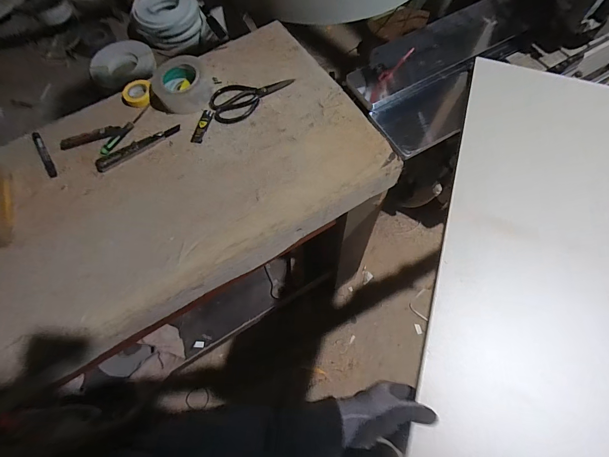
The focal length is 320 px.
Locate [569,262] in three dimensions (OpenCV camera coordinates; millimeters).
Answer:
(453, 58, 547)

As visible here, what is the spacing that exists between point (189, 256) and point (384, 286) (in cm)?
111.9

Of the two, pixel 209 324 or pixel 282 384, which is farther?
pixel 282 384

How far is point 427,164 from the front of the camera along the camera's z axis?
1.45m

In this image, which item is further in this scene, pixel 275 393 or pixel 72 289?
pixel 275 393

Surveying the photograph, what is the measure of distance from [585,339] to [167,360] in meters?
1.05

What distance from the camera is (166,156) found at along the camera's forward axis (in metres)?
0.66

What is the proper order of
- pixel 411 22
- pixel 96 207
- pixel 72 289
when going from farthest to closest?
pixel 411 22 → pixel 96 207 → pixel 72 289

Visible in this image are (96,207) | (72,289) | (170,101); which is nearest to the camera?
(72,289)

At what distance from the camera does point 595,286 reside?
0.52 metres

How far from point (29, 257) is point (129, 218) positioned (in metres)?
0.19

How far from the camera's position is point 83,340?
20.85 inches

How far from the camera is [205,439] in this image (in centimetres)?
32.4

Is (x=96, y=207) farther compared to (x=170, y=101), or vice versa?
(x=170, y=101)

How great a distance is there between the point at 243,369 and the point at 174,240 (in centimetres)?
102.0

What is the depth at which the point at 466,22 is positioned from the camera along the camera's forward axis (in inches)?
33.76

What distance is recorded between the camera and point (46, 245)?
58.9cm

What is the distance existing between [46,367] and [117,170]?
37.7 centimetres

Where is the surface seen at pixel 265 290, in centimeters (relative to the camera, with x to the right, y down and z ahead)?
(-14.4, 22.7, 117.6)

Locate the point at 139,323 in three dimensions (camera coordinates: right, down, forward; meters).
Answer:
(-0.297, 0.170, 0.574)

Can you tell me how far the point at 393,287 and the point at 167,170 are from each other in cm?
117.1

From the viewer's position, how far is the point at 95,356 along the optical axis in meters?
0.58

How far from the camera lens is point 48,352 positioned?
54.1 centimetres
